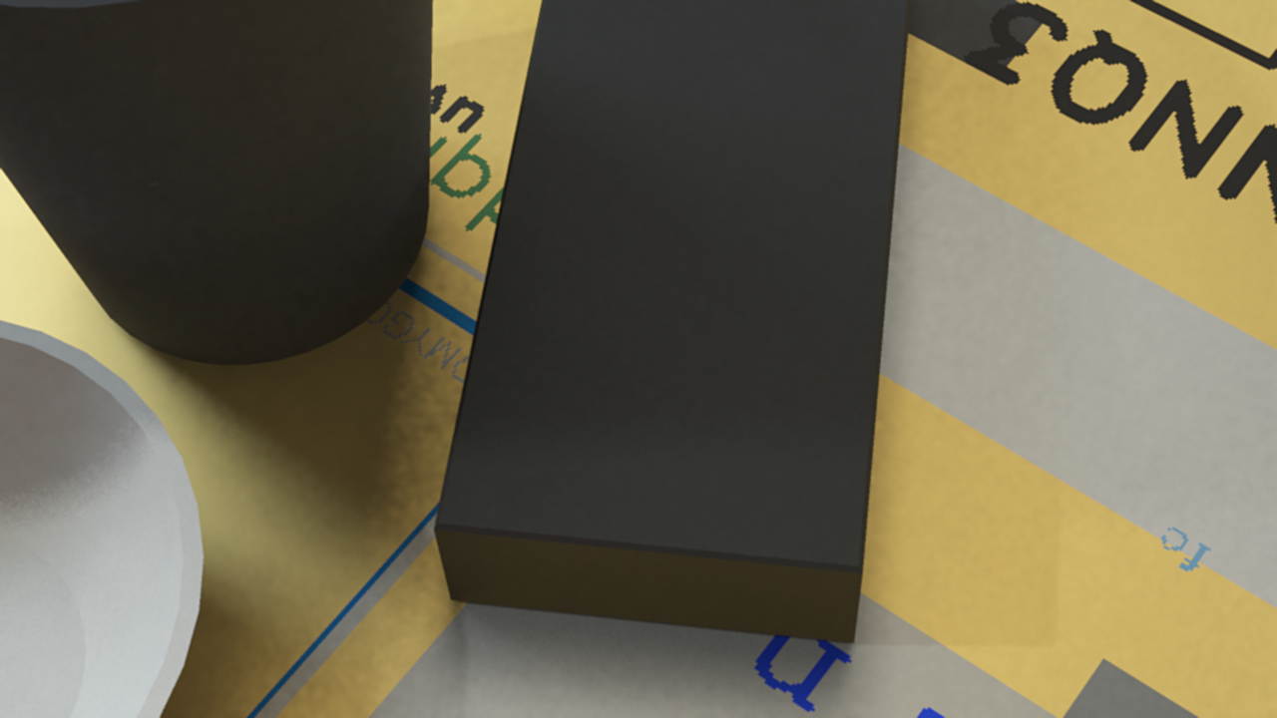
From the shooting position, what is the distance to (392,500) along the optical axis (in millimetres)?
359

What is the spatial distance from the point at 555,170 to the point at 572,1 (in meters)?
0.038

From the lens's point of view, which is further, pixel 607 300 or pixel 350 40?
pixel 607 300

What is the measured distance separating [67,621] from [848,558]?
126 millimetres

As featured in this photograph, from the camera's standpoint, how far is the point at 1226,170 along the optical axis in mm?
390

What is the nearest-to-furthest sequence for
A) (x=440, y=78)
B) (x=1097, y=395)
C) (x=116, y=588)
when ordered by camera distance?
(x=116, y=588) → (x=1097, y=395) → (x=440, y=78)

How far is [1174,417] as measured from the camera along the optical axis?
36.3 cm

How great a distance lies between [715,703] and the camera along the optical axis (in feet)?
1.108

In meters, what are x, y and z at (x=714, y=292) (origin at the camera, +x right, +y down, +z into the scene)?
(0.012, -0.011, 0.348)

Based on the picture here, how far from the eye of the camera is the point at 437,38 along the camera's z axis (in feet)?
1.354

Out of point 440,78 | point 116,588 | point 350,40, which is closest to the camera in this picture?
point 350,40

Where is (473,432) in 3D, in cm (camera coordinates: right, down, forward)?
(-2.6, 1.1, 33.5)

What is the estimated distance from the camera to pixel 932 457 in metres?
0.360

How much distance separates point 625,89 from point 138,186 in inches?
3.62

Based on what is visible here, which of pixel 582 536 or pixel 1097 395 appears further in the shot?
pixel 1097 395

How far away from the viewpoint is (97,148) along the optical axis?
0.307 metres

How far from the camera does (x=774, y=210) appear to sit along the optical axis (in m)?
0.356

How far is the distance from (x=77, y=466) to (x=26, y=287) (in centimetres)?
5.2

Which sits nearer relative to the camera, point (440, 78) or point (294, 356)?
point (294, 356)

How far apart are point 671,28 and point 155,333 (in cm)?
10.5

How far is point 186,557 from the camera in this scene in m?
0.319

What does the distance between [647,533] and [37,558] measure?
10.3 centimetres

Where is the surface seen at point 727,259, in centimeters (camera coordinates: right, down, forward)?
(1.5, -1.6, 35.1)
